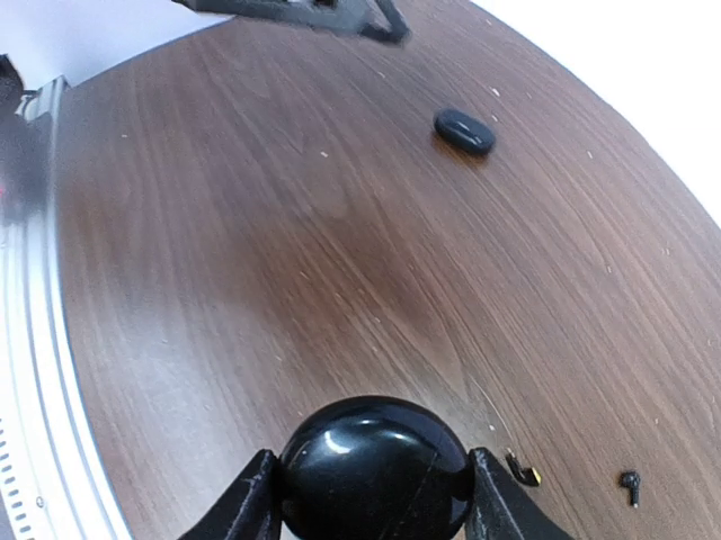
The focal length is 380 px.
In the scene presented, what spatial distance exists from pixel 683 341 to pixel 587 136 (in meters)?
0.266

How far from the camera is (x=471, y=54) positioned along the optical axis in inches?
18.21

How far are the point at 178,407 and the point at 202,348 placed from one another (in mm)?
50

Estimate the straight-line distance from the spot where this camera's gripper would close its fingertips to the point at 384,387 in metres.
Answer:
0.172

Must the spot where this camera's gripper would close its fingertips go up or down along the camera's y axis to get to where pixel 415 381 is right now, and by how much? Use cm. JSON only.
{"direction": "down", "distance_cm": 2.7}

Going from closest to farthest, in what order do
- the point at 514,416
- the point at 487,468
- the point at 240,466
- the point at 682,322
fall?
the point at 487,468 < the point at 240,466 < the point at 514,416 < the point at 682,322

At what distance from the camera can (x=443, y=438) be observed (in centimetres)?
8.0

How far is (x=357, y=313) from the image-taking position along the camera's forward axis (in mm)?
286

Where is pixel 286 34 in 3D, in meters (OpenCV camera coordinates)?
(-0.114, -0.336, 0.471)

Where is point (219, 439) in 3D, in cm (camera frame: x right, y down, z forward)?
(-10.4, 12.1, 23.8)

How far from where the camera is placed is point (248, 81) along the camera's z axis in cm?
41.4

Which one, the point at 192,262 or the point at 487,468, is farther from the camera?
the point at 192,262

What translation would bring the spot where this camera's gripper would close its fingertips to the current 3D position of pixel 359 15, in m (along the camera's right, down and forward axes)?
(-0.004, -0.162, 0.046)

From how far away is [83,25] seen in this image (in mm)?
405

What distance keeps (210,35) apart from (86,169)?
28.7cm

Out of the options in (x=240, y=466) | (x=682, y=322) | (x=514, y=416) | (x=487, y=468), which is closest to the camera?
(x=487, y=468)

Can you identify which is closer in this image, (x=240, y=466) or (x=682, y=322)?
(x=240, y=466)

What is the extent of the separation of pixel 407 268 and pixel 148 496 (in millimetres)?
270

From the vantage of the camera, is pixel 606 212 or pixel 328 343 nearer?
pixel 328 343

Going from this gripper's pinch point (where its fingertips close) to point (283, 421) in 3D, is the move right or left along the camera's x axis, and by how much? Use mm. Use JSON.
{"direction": "left", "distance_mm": 59}

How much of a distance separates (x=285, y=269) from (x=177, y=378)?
122 mm

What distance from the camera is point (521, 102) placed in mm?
417

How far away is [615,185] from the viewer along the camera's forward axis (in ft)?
1.198

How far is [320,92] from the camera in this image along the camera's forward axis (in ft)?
1.326

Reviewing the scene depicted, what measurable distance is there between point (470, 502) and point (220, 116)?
42.4 cm

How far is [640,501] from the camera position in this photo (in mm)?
216

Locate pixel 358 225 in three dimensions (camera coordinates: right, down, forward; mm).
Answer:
(-6, -35, 322)
